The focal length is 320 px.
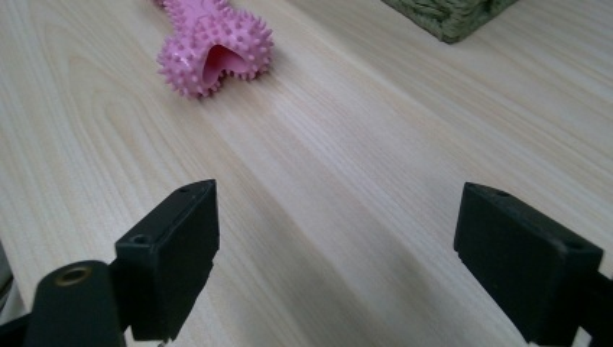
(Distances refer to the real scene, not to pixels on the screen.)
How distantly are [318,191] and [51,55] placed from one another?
19.3 centimetres

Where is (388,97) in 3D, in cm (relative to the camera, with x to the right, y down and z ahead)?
(4.3, -3.9, 16.3)

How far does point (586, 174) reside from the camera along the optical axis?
13.9cm

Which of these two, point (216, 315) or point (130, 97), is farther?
point (130, 97)

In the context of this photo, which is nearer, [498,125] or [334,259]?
[334,259]

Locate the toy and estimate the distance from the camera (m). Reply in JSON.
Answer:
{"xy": [216, 48], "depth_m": 0.160}

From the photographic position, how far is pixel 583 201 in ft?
0.438

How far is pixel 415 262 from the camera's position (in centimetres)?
12.7

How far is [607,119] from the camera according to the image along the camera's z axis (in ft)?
0.491

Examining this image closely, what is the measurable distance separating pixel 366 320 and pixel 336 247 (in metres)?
0.030

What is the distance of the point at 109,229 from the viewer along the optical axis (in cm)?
14.3

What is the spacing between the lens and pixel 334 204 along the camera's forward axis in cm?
14.0

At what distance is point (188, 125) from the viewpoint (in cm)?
16.4

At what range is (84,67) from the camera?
0.190 meters

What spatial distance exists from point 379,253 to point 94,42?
214 millimetres

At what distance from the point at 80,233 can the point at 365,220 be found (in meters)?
0.130

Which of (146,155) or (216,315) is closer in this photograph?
(216,315)

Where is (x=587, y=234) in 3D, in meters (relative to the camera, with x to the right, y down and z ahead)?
(0.116, 0.025, 0.128)
